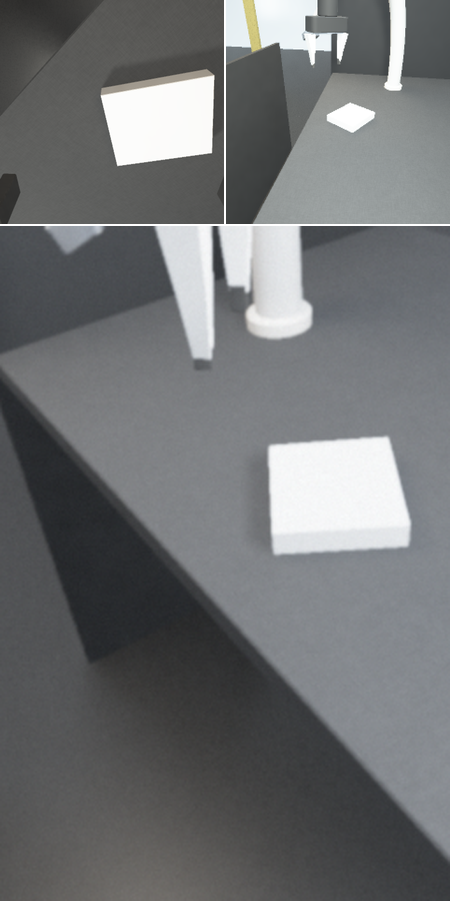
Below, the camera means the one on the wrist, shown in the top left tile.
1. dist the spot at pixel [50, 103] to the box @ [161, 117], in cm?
15.7 cm.
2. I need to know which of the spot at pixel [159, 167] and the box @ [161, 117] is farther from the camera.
The spot at pixel [159, 167].
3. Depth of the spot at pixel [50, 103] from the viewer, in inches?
12.3 in.
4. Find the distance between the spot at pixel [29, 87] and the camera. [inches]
11.8 in.
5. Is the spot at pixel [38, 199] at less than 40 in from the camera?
Yes.
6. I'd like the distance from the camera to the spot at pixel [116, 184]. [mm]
388 mm.
